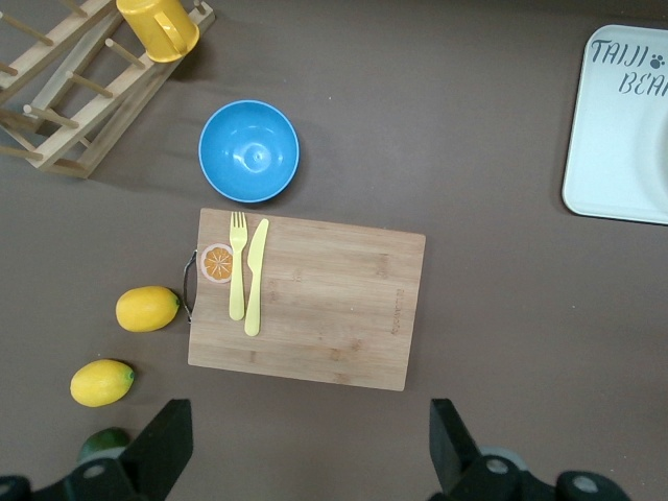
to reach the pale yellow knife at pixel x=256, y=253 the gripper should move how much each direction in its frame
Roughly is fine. 11 centimeters to the left, 3 centimeters up, 42 centimeters forward
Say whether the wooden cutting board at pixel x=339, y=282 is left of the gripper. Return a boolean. false
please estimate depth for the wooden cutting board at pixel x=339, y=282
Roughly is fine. approx. 59 centimeters
